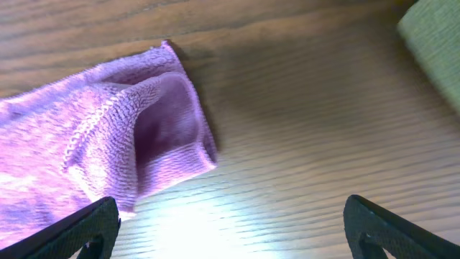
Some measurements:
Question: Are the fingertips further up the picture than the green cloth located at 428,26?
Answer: no

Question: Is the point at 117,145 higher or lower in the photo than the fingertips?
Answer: higher

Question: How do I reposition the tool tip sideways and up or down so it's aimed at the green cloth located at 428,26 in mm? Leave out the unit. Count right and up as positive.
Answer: (119, 69)

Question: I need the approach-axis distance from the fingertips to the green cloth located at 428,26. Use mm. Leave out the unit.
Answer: 80

